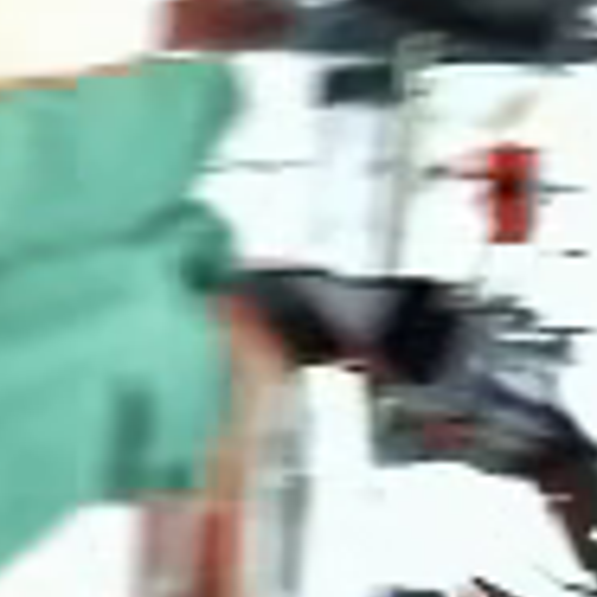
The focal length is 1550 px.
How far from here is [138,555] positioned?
89.1 cm

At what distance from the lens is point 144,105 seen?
2.315 ft

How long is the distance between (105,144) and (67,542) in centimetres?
19.6

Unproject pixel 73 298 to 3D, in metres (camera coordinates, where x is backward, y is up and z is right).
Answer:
(-0.621, 0.000, -0.091)

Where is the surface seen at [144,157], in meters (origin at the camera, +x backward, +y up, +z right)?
(-0.706, 0.064, -0.070)

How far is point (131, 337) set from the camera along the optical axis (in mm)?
691

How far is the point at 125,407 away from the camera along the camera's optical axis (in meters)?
0.694

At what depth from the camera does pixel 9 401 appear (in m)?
0.554

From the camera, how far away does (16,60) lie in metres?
0.585

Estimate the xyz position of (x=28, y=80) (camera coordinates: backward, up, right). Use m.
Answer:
(-0.601, 0.085, -0.105)

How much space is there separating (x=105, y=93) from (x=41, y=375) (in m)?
0.141

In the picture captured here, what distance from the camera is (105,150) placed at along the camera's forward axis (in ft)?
2.154

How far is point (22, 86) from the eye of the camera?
1.929ft

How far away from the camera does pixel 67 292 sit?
61.2 centimetres
